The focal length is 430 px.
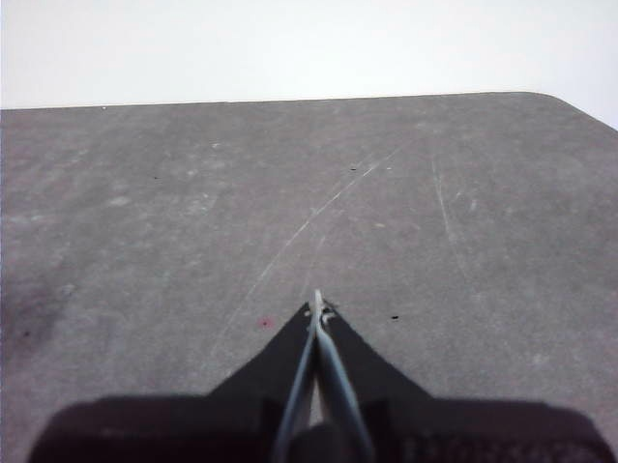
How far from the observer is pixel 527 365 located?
262mm

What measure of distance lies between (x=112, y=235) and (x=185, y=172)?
0.134 m

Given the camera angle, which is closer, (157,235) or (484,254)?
(484,254)

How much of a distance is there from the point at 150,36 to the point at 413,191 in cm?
48.6

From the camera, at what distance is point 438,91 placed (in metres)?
0.733

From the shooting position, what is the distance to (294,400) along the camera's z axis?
0.088m

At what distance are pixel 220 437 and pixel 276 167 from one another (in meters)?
0.466

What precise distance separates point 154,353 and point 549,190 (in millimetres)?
401

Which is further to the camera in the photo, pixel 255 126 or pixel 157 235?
pixel 255 126

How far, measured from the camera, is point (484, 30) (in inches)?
26.81

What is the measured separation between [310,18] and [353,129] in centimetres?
19.6

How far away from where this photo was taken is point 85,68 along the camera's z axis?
692 millimetres

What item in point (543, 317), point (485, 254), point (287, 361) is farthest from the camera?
point (485, 254)

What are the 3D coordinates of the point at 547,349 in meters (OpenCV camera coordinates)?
(0.150, 0.074, 0.273)

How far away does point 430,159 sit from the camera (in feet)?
1.690

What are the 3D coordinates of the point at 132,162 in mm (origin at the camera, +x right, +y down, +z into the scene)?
(-209, -82, 524)

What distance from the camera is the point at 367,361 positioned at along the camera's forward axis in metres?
0.093

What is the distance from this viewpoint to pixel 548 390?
0.247 meters

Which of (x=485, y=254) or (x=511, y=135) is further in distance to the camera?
(x=511, y=135)

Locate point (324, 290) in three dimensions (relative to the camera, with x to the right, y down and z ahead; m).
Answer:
(0.012, 0.044, 0.323)

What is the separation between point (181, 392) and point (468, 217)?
0.291 m

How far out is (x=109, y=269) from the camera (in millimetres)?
350

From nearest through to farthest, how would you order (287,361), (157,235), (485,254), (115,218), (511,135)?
(287,361)
(485,254)
(157,235)
(115,218)
(511,135)
